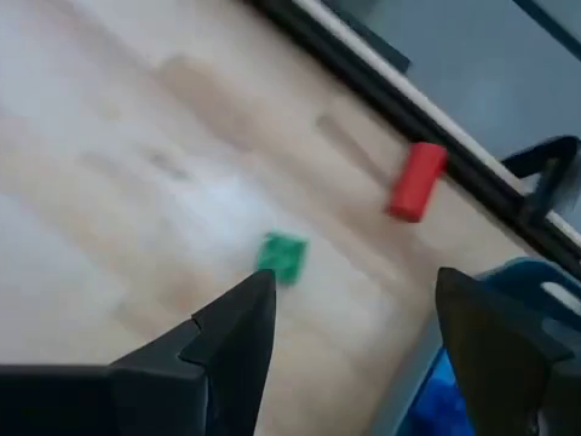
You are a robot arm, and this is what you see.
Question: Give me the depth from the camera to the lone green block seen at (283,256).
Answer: 279mm

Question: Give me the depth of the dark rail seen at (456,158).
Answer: 323mm

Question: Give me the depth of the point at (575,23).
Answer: 1563mm

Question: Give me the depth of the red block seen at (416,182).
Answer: 304mm

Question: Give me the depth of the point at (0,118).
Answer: 279mm

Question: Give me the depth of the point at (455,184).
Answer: 336mm

